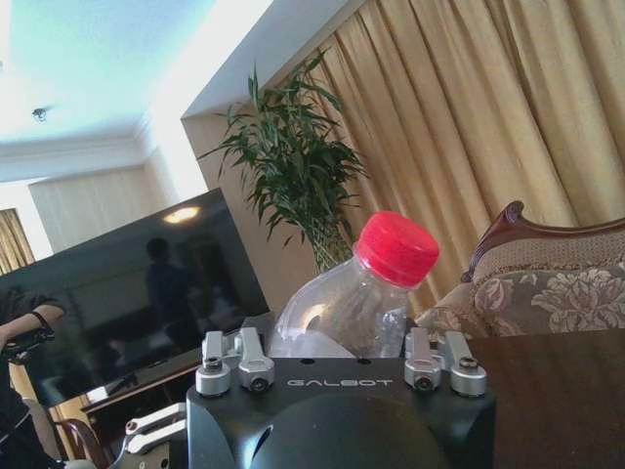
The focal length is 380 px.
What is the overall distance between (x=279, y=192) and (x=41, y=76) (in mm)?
1489

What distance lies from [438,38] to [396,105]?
43.8 cm

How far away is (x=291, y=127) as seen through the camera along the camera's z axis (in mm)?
2362

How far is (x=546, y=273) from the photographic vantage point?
1.41 m

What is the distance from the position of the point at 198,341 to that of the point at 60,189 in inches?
67.28

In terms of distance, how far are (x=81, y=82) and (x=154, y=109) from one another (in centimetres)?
67.7

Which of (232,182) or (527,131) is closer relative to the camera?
(527,131)

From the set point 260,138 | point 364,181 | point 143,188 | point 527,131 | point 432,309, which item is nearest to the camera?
point 432,309

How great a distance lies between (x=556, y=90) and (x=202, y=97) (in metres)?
2.12

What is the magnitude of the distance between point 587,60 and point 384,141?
114.7cm

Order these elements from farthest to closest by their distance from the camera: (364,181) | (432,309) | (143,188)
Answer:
(143,188), (364,181), (432,309)

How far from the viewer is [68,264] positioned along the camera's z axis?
2.47 m

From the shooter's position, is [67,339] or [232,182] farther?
[232,182]

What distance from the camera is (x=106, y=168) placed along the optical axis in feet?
10.34

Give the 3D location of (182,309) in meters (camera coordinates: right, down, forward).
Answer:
(-0.827, 0.473, 2.498)

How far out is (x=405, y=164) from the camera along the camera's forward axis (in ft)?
8.27

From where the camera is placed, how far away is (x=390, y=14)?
2.33 metres

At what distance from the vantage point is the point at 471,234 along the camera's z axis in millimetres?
2363

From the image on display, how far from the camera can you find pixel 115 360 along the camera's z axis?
97.19 inches

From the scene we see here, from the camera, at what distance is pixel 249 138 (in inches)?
92.99

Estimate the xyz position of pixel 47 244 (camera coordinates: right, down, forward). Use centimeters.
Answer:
(-199.7, 5.9, 289.8)

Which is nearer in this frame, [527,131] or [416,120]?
[527,131]

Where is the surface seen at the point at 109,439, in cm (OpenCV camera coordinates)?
(-126.1, 128.5, 240.4)
